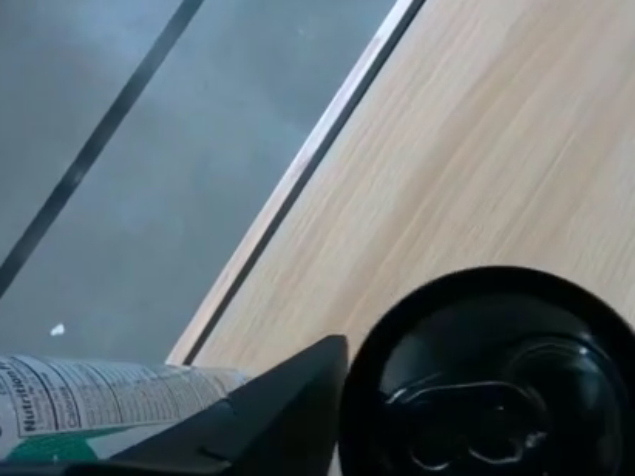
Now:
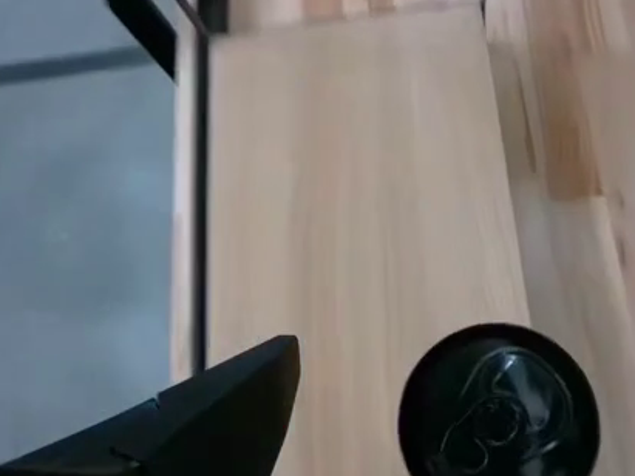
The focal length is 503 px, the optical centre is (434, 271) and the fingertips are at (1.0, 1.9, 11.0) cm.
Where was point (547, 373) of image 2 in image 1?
[618, 403]
